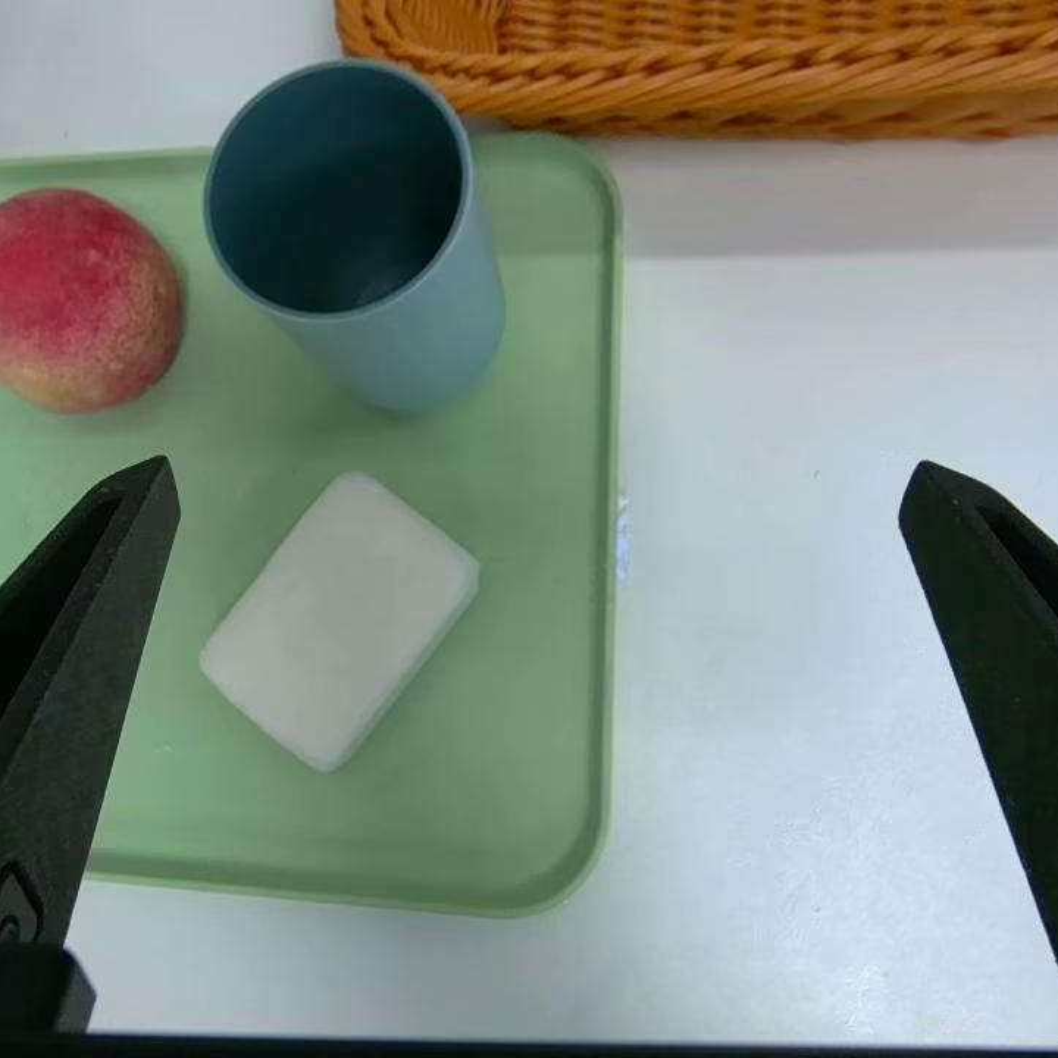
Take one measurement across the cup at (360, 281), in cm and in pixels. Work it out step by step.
Real size ~ 10.8 cm
Endpoints: (310, 68), (390, 410)
Size in pixels = sqrt((390 - 310)**2 + (410 - 68)**2) = 351 px
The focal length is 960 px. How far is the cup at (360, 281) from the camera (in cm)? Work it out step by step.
Depth = focal length * real size / size in pixels = 960 * 10.8 / 351 = 29.5 cm
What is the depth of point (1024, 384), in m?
0.312
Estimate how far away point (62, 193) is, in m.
0.311
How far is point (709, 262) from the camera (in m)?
0.337
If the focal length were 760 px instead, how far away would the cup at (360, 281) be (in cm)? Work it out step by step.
Depth = focal length * real size / size in pixels = 760 * 10.8 / 351 = 23.4 cm
